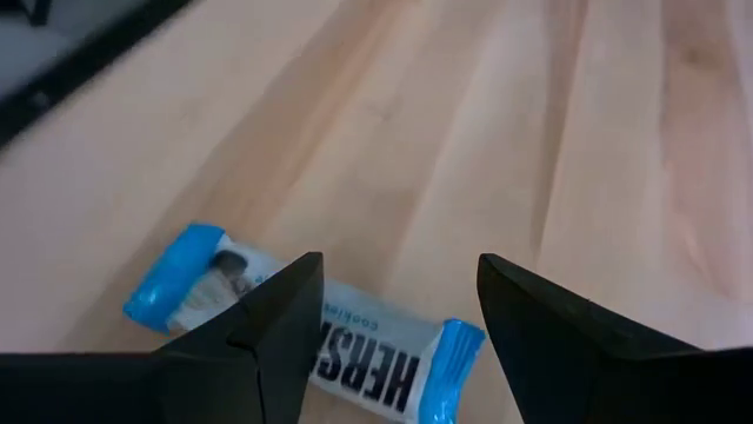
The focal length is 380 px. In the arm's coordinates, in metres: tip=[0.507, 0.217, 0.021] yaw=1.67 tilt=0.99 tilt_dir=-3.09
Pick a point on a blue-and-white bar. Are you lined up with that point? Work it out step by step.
Blue-and-white bar: at (367, 358)
Where the gripper would land if lowered straight down: (403, 296)
Gap right in the picture ≈ -0.012 m
Gap up in the picture ≈ -0.022 m
Picture right, in the arm's axes = (cos(yaw), sin(yaw)) = (cos(1.67), sin(1.67)) = (-0.099, 0.995)
Picture up, in the arm's axes = (-sin(yaw), cos(yaw)) = (-0.995, -0.099)
Move = gap right * picture right + gap up * picture up = -0.012 * (-0.099, 0.995) + (-0.022) * (-0.995, -0.099) = (0.023, -0.010) m
Target = tip + move = (0.507, 0.217) + (0.023, -0.010) = (0.530, 0.207) m
Distance to move = sqrt(0.023^2 + (-0.010)^2) = 0.025 m
Lined up (within 0.02 m)? 0.025 >= 0.02, so no
